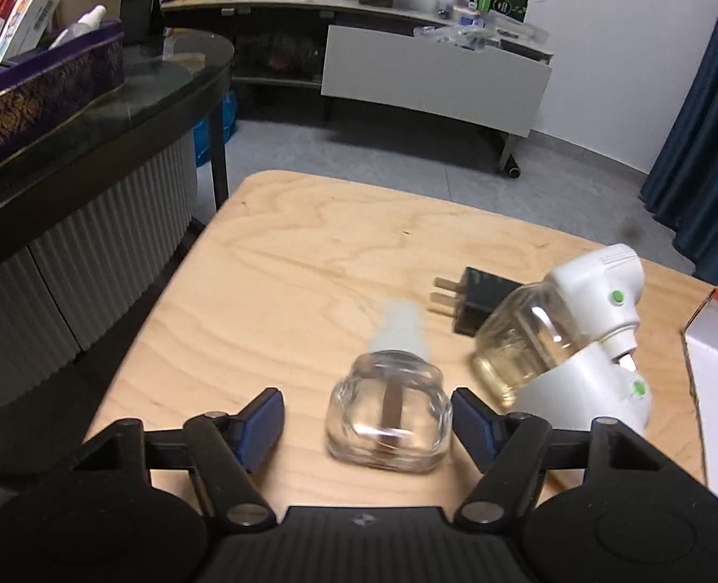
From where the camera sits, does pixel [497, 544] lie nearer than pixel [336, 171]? yes
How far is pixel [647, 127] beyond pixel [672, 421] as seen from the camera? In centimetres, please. 111.6 centimetres
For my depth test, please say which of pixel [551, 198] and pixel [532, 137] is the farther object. pixel [532, 137]
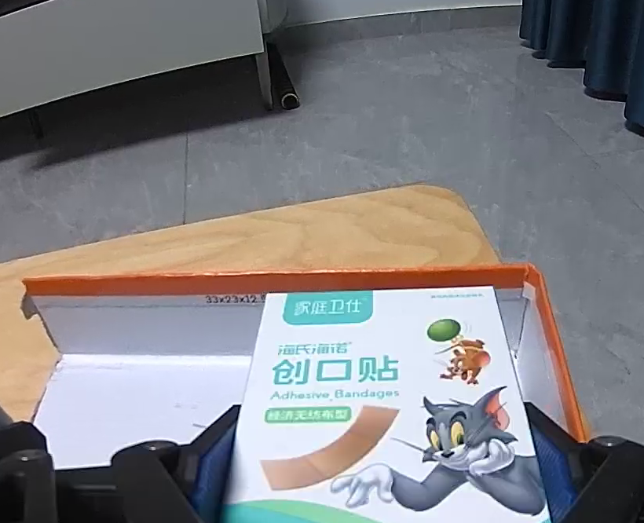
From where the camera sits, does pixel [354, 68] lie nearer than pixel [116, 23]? no
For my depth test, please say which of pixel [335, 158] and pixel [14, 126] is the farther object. pixel [14, 126]
